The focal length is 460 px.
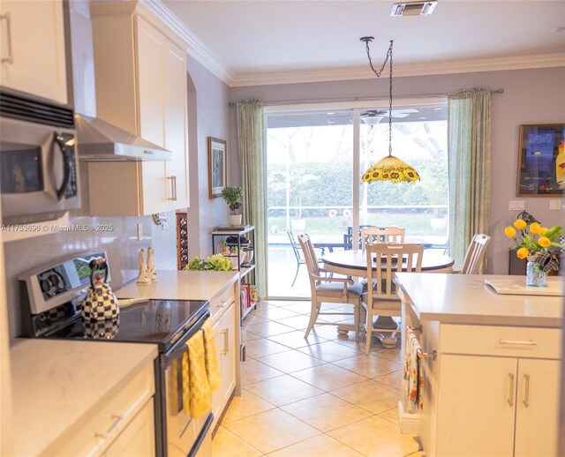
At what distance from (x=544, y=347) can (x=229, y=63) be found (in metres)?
4.20

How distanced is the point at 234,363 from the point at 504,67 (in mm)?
4343

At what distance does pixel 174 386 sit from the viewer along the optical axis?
192cm

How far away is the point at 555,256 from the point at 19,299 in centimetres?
254

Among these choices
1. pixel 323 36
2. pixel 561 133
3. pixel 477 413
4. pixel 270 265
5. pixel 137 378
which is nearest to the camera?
pixel 137 378

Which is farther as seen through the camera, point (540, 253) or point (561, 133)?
point (561, 133)

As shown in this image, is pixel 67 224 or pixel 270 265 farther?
pixel 270 265

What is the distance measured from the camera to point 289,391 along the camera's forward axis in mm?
3352

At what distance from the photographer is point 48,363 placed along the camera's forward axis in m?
1.62

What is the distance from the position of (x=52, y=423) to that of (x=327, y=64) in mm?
4731

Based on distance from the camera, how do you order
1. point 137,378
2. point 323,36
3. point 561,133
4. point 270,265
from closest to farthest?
point 137,378 < point 323,36 < point 561,133 < point 270,265

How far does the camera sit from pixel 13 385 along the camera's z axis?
57.4 inches

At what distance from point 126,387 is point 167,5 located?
9.35ft

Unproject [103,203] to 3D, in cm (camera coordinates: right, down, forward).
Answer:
(-93, -13, 242)

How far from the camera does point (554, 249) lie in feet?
15.3

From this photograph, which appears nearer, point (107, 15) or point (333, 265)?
point (107, 15)

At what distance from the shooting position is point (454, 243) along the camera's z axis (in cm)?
536

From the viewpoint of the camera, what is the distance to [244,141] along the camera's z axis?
18.5 ft

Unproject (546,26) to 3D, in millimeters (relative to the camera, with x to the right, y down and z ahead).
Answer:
(2293, -1757, 4020)

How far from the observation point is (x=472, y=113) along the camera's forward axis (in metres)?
5.18

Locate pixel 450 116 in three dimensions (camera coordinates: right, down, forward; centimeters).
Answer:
(191, -128, 527)

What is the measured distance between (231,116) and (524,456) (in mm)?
4684

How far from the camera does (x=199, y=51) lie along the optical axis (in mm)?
4379
